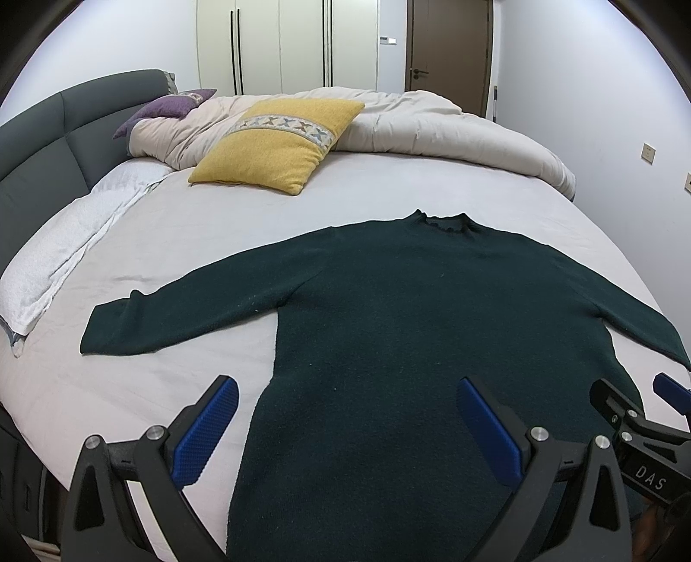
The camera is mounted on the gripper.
* **camera range gap the yellow cushion near (276, 143) over the dark green long-sleeved sweater near (410, 311) (millimetres):** 275
* **depth at the purple cushion near (169, 107) (millimetres):** 696
* **the bunched beige duvet near (431, 124) camera distance (millimetres):** 681
* **the spot at (178, 173) depth (millimetres):** 788
* **the spot at (339, 221) depth (from camera) (millimetres):** 458
* **the spot at (179, 473) or the spot at (568, 331) nearer camera:** spot at (179, 473)
